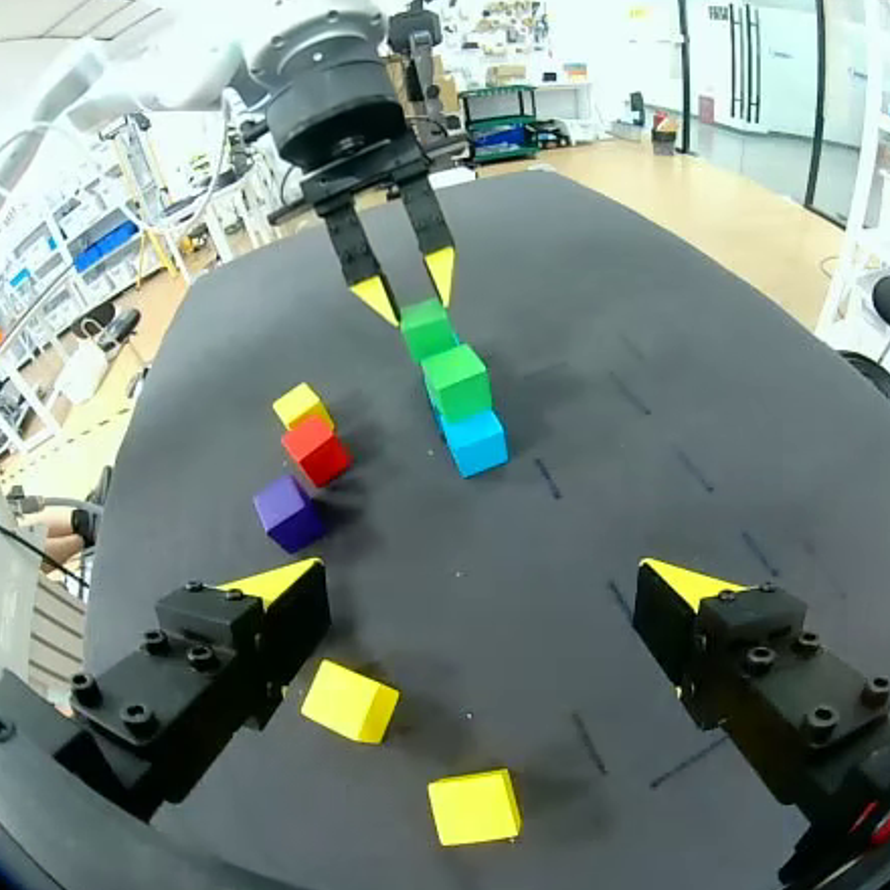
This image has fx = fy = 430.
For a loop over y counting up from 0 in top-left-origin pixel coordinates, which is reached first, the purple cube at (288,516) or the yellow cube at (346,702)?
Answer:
The purple cube.
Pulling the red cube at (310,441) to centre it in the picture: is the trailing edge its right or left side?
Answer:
Left.
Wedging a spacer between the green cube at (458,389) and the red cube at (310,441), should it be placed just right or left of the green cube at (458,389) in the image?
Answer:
Left.
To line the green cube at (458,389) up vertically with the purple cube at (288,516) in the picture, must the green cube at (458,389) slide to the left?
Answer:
Yes.
